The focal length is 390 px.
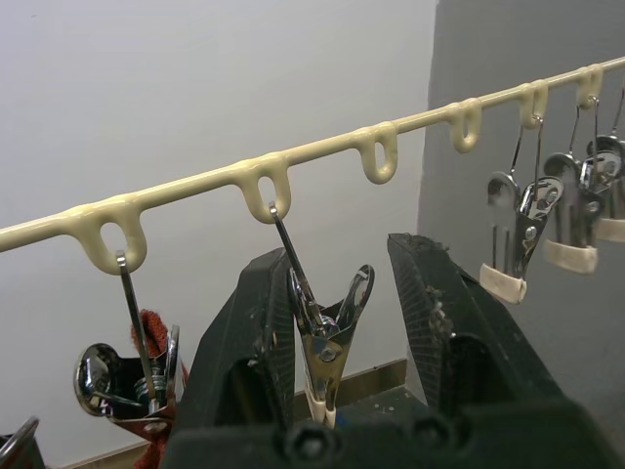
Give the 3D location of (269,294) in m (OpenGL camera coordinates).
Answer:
(-0.009, -0.012, -0.078)

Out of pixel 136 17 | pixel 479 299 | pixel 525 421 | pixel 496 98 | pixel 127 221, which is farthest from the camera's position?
pixel 136 17

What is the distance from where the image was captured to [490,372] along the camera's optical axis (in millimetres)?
63

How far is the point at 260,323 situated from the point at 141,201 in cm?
6.7

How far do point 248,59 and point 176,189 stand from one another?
619mm

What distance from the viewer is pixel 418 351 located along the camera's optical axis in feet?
0.252

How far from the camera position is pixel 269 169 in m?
0.128

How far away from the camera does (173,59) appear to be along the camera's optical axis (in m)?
0.618

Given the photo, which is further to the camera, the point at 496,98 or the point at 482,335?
the point at 496,98

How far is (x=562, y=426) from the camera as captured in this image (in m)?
0.047

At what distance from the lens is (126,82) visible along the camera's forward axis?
1.989 feet

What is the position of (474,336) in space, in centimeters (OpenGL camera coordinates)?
(2.7, -1.7, -6.5)

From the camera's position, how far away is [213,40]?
0.633 metres

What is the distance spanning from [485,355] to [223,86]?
0.680 m

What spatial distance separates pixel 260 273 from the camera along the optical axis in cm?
8.6

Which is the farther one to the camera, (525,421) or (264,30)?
(264,30)

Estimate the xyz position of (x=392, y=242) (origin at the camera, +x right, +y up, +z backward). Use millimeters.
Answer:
(20, -2, -99)

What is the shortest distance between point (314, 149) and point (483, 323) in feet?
0.306

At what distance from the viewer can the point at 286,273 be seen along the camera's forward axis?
0.097 meters

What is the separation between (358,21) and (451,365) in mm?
770

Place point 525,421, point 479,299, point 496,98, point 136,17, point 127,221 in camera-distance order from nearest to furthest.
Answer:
1. point 525,421
2. point 479,299
3. point 127,221
4. point 496,98
5. point 136,17

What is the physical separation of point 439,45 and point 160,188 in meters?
0.789
